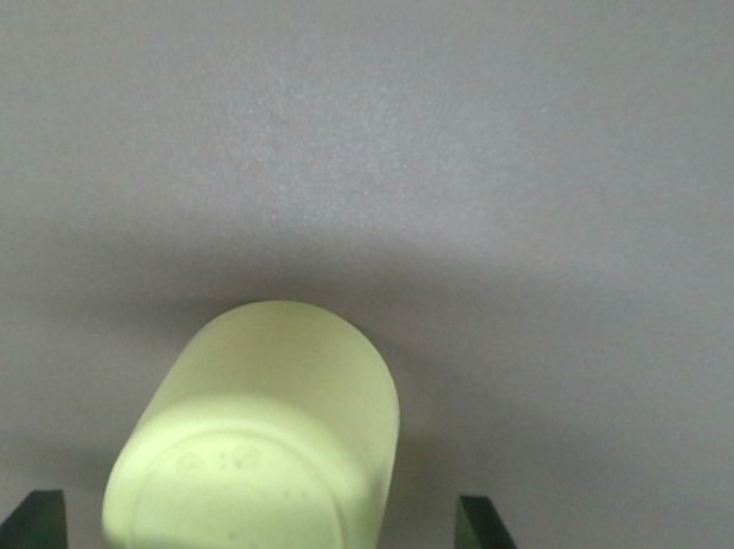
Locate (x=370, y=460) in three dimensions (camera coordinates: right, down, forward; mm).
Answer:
(1, 40, 141)

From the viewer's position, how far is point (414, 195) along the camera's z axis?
20.4 centimetres

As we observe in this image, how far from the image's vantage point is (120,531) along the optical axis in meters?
0.129

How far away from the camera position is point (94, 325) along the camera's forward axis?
8.09 inches

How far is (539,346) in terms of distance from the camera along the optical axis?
0.209 meters

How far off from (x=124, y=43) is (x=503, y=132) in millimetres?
120

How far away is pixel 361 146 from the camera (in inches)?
7.98

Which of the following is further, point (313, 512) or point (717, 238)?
point (717, 238)

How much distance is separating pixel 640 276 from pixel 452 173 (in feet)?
0.213

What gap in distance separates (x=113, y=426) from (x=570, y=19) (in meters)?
0.190

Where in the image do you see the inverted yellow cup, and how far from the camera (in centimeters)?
[257,501], 12.7 centimeters

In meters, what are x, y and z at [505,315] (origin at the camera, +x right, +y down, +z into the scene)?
(0.042, 0.013, 0.208)

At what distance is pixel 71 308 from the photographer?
0.672 feet

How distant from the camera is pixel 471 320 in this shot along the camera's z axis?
20.8 centimetres

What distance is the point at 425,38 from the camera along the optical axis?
20.1 centimetres

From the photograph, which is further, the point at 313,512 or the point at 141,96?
the point at 141,96

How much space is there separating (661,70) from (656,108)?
0.011 meters
